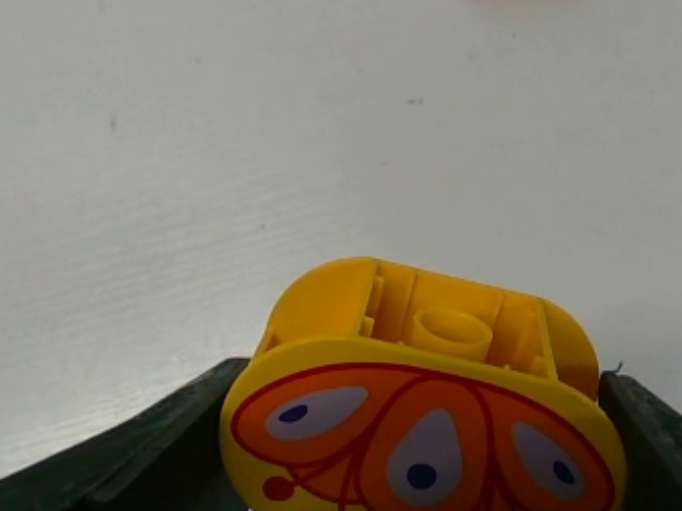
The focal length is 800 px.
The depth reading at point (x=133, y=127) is 0.399 metres.
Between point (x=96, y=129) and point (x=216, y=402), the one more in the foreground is point (x=216, y=402).
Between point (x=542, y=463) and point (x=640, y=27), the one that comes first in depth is point (x=542, y=463).
